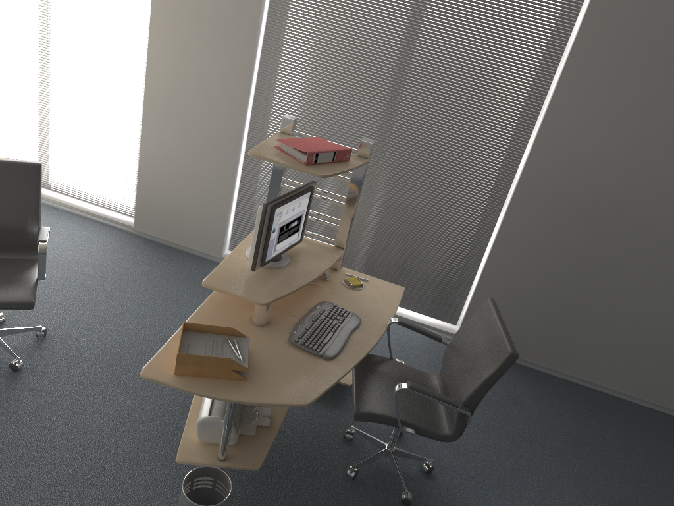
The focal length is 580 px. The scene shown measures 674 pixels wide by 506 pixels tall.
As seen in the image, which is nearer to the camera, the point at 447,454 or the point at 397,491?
the point at 397,491

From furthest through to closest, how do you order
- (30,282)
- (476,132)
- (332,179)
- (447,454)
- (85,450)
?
(332,179) → (476,132) → (447,454) → (30,282) → (85,450)

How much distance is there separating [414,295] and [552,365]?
1180 mm

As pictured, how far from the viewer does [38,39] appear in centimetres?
449

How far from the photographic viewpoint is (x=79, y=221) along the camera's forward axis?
192 inches

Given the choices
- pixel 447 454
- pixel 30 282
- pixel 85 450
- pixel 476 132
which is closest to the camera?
pixel 85 450

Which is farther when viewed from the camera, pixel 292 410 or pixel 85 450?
pixel 292 410

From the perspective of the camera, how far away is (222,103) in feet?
14.0

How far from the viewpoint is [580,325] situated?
4299mm

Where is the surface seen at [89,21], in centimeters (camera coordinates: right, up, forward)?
(-184, 172, 434)

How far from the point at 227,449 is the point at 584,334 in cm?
286

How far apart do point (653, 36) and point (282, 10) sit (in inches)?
91.9

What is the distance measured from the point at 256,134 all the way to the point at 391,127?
3.35 ft

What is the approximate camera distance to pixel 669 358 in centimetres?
424

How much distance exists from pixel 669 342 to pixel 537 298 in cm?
97

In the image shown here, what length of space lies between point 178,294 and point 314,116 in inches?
64.2

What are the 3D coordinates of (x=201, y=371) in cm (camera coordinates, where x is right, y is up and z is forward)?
(-58, -51, 250)

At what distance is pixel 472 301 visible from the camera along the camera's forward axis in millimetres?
4426

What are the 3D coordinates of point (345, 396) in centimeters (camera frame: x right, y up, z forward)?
(6, -91, 373)

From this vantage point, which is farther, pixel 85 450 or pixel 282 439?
pixel 282 439

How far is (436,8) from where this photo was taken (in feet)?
12.3

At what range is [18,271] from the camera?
3.21 meters

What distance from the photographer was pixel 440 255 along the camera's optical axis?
14.5ft
